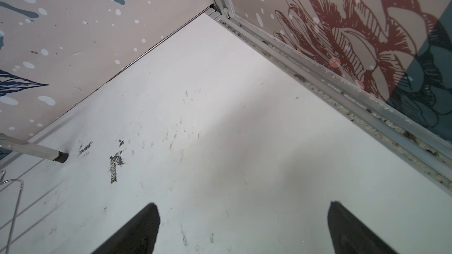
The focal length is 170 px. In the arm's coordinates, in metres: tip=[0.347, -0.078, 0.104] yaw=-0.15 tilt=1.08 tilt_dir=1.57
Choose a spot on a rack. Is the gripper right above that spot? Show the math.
Rack: pixel (59, 157)
Where the gripper would land: (268, 222)
Gap right in the picture ≈ -0.352 m
Gap up in the picture ≈ 0.096 m
Picture right, in the arm's axes = (cos(yaw), sin(yaw)) = (cos(-0.15), sin(-0.15)) = (0.989, -0.149)
Picture up, in the arm's axes = (-sin(yaw), cos(yaw)) = (0.149, 0.989)
Move = gap right · picture right + gap up · picture up = -0.352 · (0.989, -0.149) + 0.096 · (0.149, 0.989) = (-0.334, 0.147) m
New position = tip + move = (0.347, -0.078) + (-0.334, 0.147) = (0.013, 0.069) m
Length of the move = √((-0.334)² + 0.147²) = 0.365 m
Lined up (within 0.02 m)? 0.365 ≥ 0.02, so no
